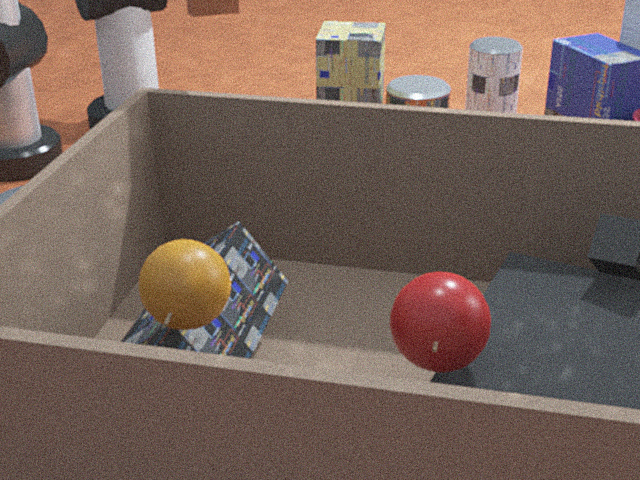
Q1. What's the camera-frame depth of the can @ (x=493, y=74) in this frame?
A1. About 111.0 centimeters.

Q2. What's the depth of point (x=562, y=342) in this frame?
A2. About 65.7 centimeters.

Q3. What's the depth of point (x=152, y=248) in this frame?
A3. About 88.8 centimeters.

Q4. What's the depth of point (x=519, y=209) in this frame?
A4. About 81.0 centimeters.

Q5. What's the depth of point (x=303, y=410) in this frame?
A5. About 46.7 centimeters.

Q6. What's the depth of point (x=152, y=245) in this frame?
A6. About 88.8 centimeters.

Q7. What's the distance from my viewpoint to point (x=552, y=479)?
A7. About 45.2 centimeters.

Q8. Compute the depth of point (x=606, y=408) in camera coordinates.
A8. About 43.4 centimeters.

